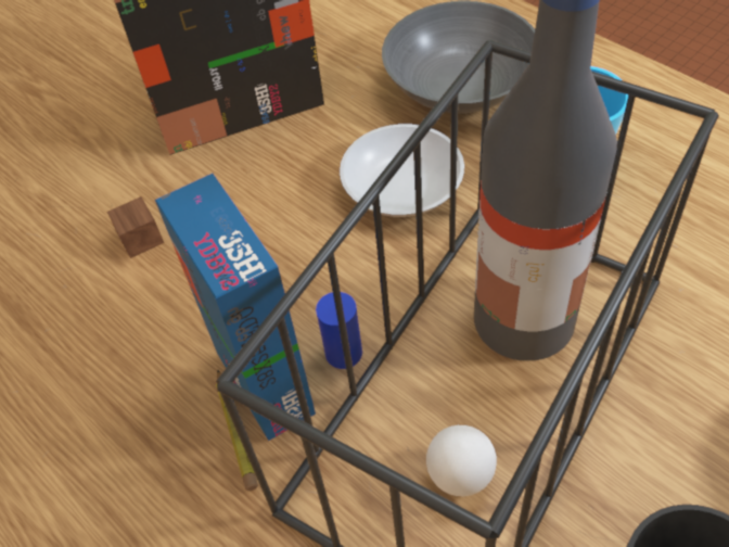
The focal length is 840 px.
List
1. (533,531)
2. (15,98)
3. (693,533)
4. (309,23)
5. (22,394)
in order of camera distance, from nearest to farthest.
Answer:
(693,533)
(533,531)
(22,394)
(309,23)
(15,98)

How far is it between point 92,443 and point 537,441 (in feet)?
1.147

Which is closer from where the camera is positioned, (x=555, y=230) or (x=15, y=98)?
(x=555, y=230)

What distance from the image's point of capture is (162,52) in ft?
2.248

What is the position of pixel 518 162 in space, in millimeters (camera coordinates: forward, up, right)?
(465, 62, 85)

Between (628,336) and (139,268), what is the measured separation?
1.277 ft

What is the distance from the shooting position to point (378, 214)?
0.502m

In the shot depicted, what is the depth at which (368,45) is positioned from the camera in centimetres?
84.3

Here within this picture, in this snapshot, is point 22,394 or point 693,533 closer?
point 693,533

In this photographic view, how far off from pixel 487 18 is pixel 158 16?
12.51 inches

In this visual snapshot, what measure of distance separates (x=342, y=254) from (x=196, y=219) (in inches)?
8.51

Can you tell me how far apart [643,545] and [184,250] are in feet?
1.038

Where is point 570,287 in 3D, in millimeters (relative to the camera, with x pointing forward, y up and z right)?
(547, -9, 134)

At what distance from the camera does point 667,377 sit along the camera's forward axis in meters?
0.596

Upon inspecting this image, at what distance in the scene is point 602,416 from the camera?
582mm

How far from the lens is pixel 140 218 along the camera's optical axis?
68.3 cm

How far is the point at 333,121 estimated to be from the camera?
780mm

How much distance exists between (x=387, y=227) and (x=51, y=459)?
0.313 metres

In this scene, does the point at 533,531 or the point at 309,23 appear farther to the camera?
the point at 309,23

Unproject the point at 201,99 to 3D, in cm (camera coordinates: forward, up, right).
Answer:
(73.4, 15.3, -14.3)

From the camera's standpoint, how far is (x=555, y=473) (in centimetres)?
51.2

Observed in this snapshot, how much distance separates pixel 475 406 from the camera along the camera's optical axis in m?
0.593

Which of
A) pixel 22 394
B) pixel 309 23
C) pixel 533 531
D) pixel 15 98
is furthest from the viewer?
pixel 15 98
